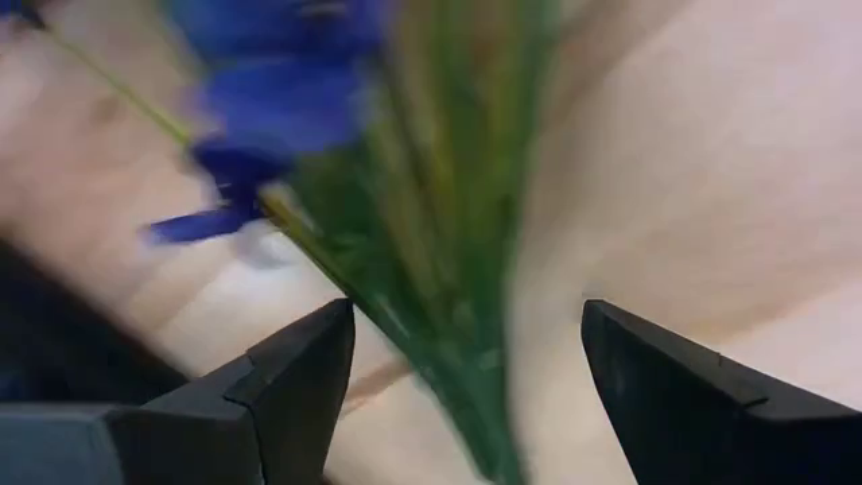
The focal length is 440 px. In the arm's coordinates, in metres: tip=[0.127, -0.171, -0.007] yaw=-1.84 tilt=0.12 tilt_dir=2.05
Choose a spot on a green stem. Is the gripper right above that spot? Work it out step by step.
Green stem: pixel (169, 125)
Spot straight below the gripper: (474, 307)
Offset right in the image ≈ -0.075 m
Offset up in the image ≈ 0.046 m
Image right, in the arm's axes = (cos(yaw), sin(yaw)) = (cos(-1.84), sin(-1.84)) = (-0.266, -0.964)
Image up, in the arm's axes = (-sin(yaw), cos(yaw)) = (0.964, -0.266)
Move = offset right * image right + offset up * image up = -0.075 * (-0.266, -0.964) + 0.046 * (0.964, -0.266) = (0.064, 0.060) m
New position = tip + move = (0.127, -0.171) + (0.064, 0.060) = (0.191, -0.111) m
Distance to move = sqrt(0.064^2 + 0.060^2) = 0.088 m
Lined up (within 0.02 m)? 0.088 >= 0.02, so no
